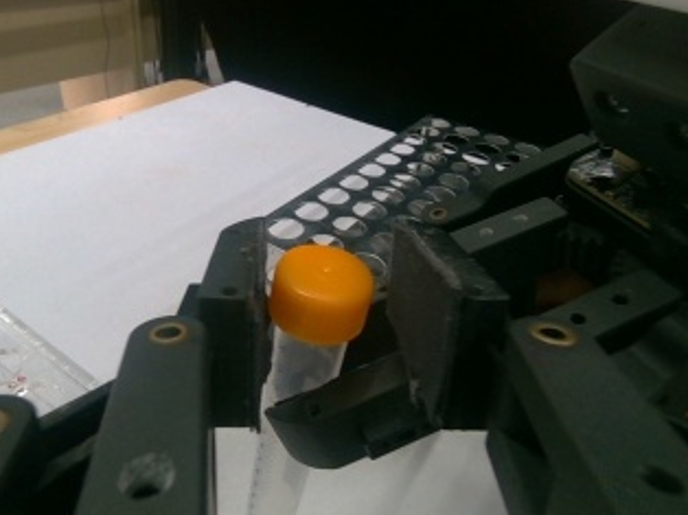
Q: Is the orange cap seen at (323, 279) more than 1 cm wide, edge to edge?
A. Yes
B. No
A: A. Yes
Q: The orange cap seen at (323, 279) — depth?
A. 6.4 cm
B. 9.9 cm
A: B. 9.9 cm
